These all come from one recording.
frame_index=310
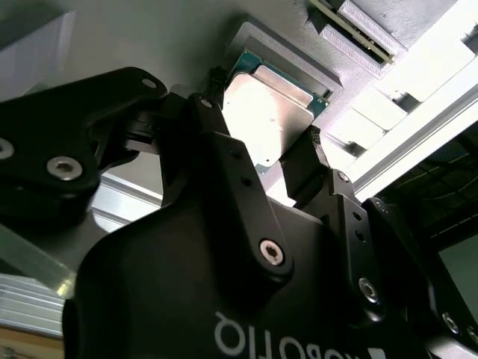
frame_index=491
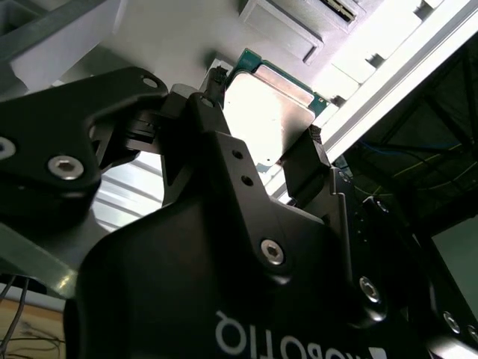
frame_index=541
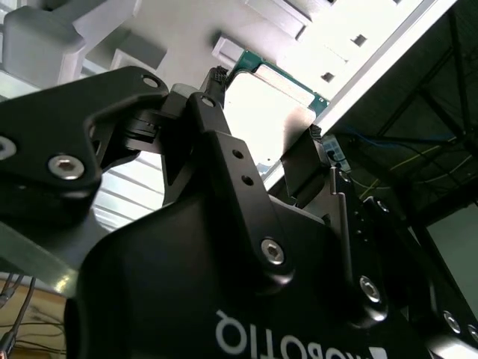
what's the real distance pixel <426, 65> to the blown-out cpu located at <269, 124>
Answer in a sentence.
The vector from pixel <426, 65> to the blown-out cpu located at <269, 124> has a length of 118.3 centimetres.

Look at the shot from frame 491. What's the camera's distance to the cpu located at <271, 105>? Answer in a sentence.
The camera's distance to the cpu located at <271, 105> comes out to 14.8 centimetres.

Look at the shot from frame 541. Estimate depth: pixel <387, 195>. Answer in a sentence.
The camera's distance to pixel <387, 195> comes out to 152.4 centimetres.

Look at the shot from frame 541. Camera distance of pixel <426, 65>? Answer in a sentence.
Measured from the camera, pixel <426, 65> is 105.6 centimetres away.

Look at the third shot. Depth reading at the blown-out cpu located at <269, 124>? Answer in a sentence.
The photo places the blown-out cpu located at <269, 124> at a depth of 15.6 centimetres.

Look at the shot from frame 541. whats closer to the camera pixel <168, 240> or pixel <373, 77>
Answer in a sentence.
Of the two, pixel <168, 240> and pixel <373, 77>, the one nearest the camera is pixel <168, 240>.

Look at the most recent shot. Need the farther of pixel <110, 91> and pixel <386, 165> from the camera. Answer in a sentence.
Of pixel <110, 91> and pixel <386, 165>, the camera is farther from pixel <386, 165>.

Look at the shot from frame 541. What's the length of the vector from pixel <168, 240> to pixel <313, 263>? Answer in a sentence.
The real-world distance between pixel <168, 240> and pixel <313, 263> is approximately 4.2 centimetres.

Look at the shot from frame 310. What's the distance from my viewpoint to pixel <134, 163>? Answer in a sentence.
Pixel <134, 163> sits 20.1 centimetres from the camera.

